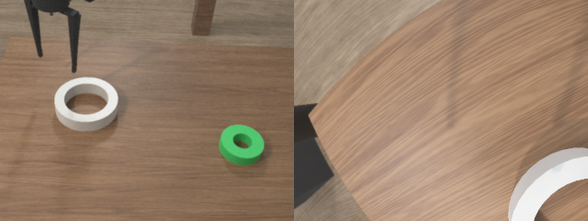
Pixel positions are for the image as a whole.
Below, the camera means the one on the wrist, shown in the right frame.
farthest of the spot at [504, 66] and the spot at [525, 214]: the spot at [504, 66]
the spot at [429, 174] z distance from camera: 0.162 m
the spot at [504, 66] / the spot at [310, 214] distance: 1.874 m
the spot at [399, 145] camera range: 0.167 m
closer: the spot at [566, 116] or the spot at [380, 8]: the spot at [566, 116]
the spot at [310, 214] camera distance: 1.380 m
